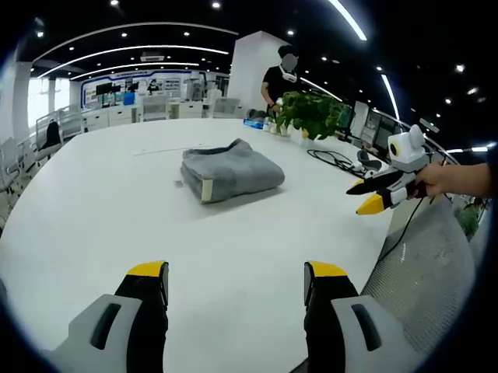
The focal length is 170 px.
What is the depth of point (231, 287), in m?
0.164
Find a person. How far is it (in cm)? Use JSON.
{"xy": [280, 78], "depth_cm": 143.5}
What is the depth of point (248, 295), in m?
0.158
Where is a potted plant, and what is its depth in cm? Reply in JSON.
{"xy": [311, 113], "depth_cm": 67.1}
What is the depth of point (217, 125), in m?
0.886
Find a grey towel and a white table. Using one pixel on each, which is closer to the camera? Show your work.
Grey towel: at (232, 172), depth ≈ 28.6 cm
White table: at (109, 217), depth ≈ 20.5 cm
Depths: 20.5 < 28.6
Answer: white table
